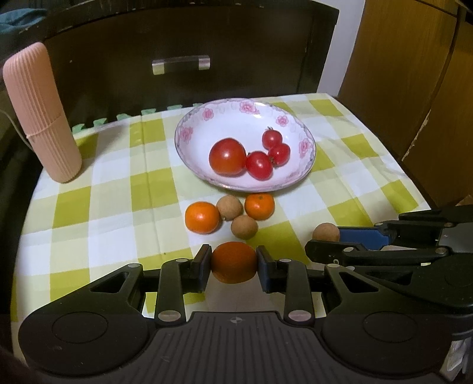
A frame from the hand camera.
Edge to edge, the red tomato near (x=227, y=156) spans 4.0 cm.
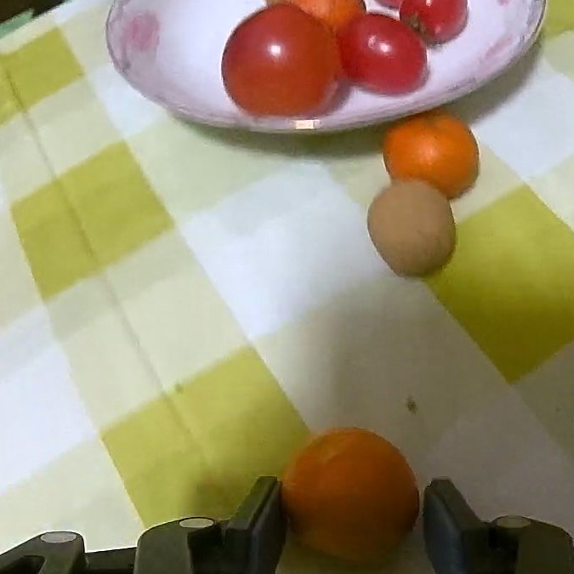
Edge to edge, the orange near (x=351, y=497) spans 3.1 cm.
